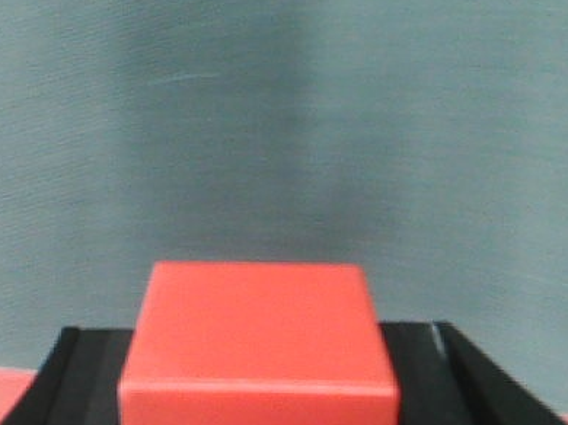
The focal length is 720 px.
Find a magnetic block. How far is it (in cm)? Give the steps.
Location: (258, 412)
Edge pixels: (120, 406), (398, 406)
Apparent span = 398 - 120 = 278 px
True span ≈ 3.4 cm
Distance from the camera = focal length · true span / apparent span = 720 · 3.4 / 278 = 8.8 cm
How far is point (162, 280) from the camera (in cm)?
11.2
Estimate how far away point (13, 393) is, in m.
0.216
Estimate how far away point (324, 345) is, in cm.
9.4
